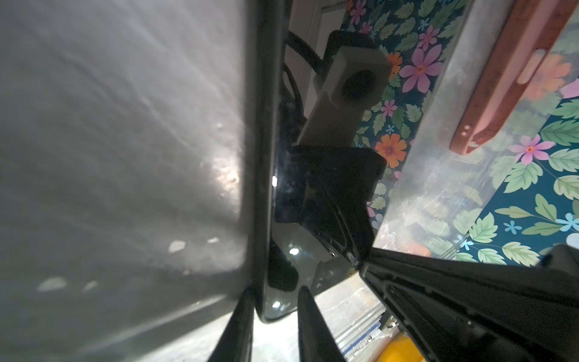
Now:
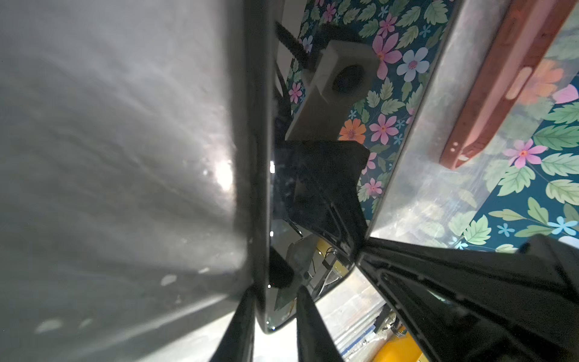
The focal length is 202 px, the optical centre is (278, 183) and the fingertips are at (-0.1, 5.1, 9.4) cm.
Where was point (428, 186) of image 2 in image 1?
[433, 181]
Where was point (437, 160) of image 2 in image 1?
[448, 145]
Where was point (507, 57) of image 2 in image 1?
[522, 34]
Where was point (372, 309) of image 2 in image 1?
[378, 305]
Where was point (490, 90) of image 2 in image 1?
[504, 69]
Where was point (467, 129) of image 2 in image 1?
[479, 112]
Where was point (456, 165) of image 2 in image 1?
[467, 151]
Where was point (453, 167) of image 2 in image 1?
[463, 153]
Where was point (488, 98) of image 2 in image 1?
[501, 79]
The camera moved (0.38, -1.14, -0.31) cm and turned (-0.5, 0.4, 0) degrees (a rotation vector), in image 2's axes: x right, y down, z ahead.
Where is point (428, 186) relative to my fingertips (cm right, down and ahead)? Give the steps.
Match in image 1: (433, 181)
Lens distortion: small
Without the rotation = (433, 181) rotated by (0.5, -0.4, 0) degrees = (431, 179)
Parallax in y = 179 - 186 = -7 px, too small to triangulate
Estimated depth ≈ 17.7 cm
Right of the camera ≈ 13.3 cm
Down from the camera ≈ 0.3 cm
From the fingertips = (right, down, depth) - fingertips = (13.3, 0.3, 17.7) - (-0.1, 5.1, 9.4) = (13.4, -4.8, 8.3) cm
Between the fingers? no
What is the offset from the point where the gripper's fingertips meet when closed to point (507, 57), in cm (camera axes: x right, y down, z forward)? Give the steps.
Match in image 1: (522, 34)
Lens distortion: small
Without the rotation = (522, 34) rotated by (0.5, -0.4, 0) degrees = (520, 33)
Parallax in y = 33 - 57 = -24 px
Pixels from centre = 33 - 183 = -150 px
Depth = (focal length * move down - pixels from centre * move ahead) / parallax = (202 * (-1.14) - (-150) * (-0.31)) / (-24) = (-230.28 - 46.5) / (-24) = -276.78 / (-24) = 11.5 cm
Right of the camera ≈ 13.2 cm
Down from the camera ≈ -6.7 cm
From the fingertips = (right, down, depth) - fingertips = (13.2, -6.7, 11.5) - (-0.1, 5.1, 9.4) = (13.3, -11.8, 2.1) cm
Between the fingers? no
